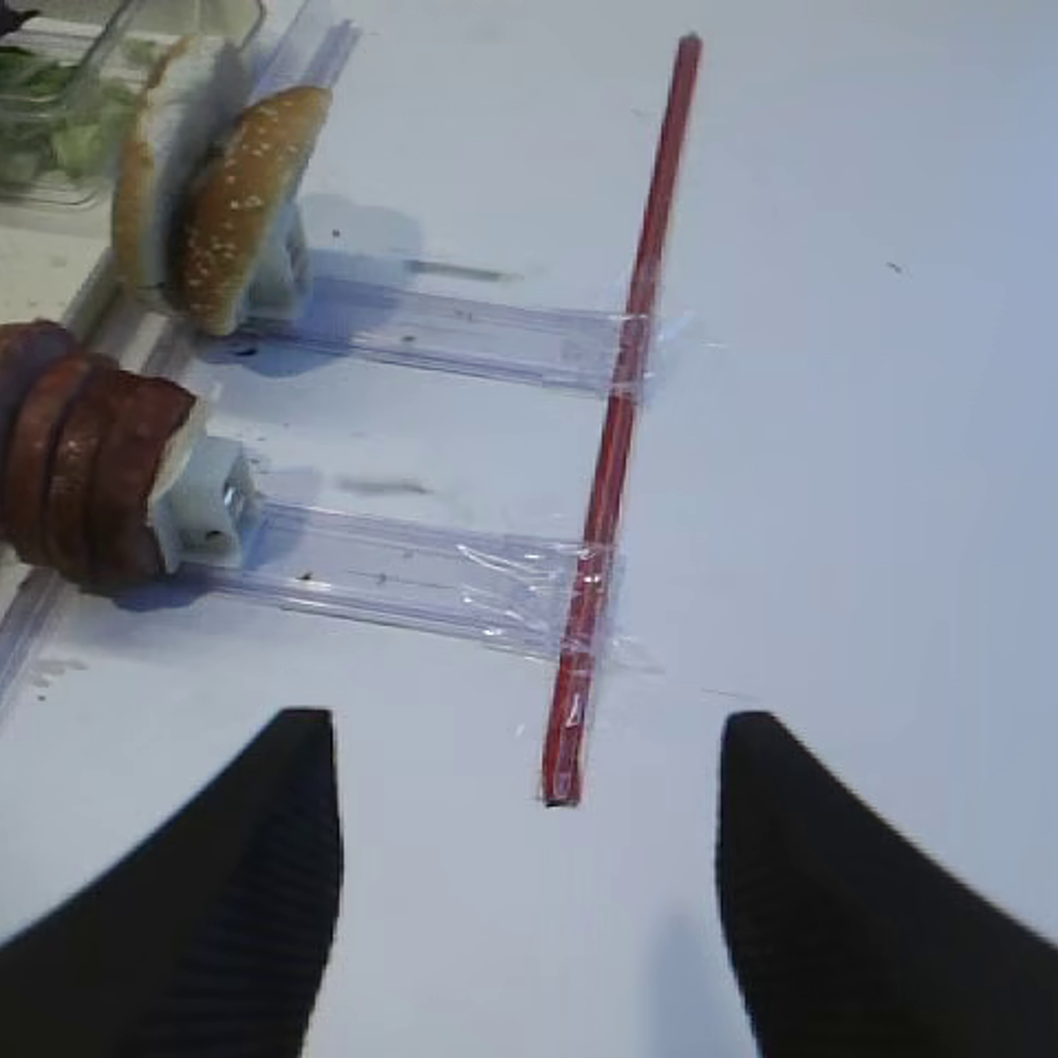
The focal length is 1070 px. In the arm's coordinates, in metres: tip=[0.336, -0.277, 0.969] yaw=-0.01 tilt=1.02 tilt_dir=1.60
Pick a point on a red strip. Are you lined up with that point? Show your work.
Red strip: pixel (624, 375)
Spot straight below the gripper: below the image
Offset right in the image ≈ 0.027 m
Offset up in the image ≈ 0.228 m
Image right, in the arm's axes = (cos(yaw), sin(yaw)) = (cos(-0.01), sin(-0.01)) = (1.000, -0.010)
Image up, in the arm's axes = (-sin(yaw), cos(yaw)) = (0.010, 1.000)
Move = offset right · image right + offset up · image up = 0.027 · (1.000, -0.010) + 0.228 · (0.010, 1.000) = (0.029, 0.228) m
Target = tip + move = (0.336, -0.277) + (0.029, 0.228) = (0.365, -0.049) m
Distance to move = √(0.029² + 0.228²) = 0.230 m
Lined up (within 0.02 m)? 0.230 ≥ 0.02, so no
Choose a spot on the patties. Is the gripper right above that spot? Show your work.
Patties: pixel (65, 452)
Spot straight below the gripper: below the image
Offset right in the image ≈ -0.130 m
Offset up in the image ≈ 0.139 m
Image right, in the arm's axes = (cos(yaw), sin(yaw)) = (cos(-0.01), sin(-0.01)) = (1.000, -0.010)
Image up, in the arm's axes = (-sin(yaw), cos(yaw)) = (0.010, 1.000)
Move = offset right · image right + offset up · image up = -0.130 · (1.000, -0.010) + 0.139 · (0.010, 1.000) = (-0.129, 0.140) m
Target = tip + move = (0.336, -0.277) + (-0.129, 0.140) = (0.207, -0.137) m
Distance to move = √((-0.129)² + 0.140²) = 0.190 m
Lined up (within 0.02 m)? 0.190 ≥ 0.02, so no
